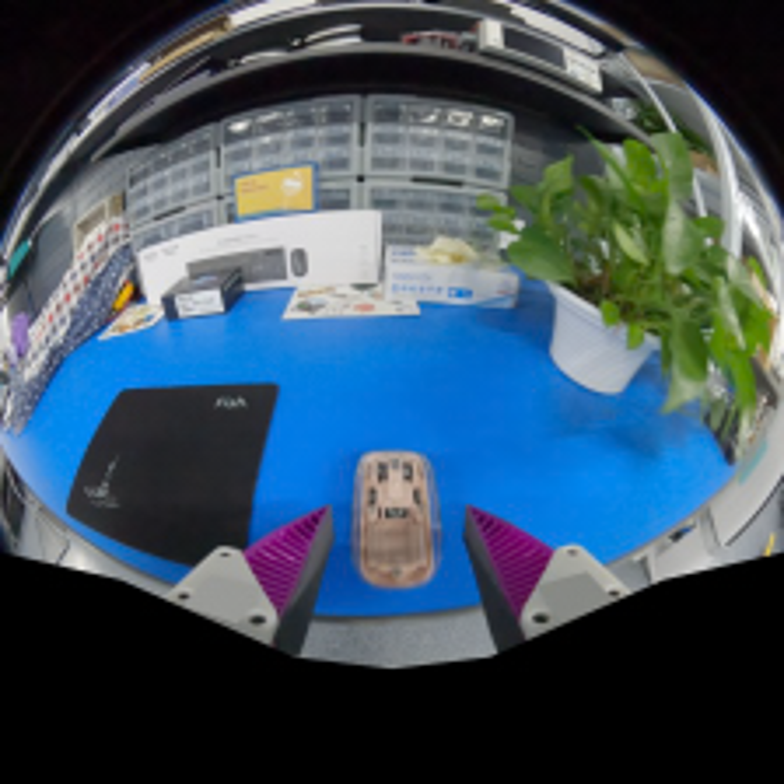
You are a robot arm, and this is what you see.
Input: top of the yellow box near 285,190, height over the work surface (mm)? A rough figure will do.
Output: 221 mm.
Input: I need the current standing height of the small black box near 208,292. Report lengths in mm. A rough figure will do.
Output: 54 mm.
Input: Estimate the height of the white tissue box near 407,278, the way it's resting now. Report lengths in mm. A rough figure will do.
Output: 69 mm.
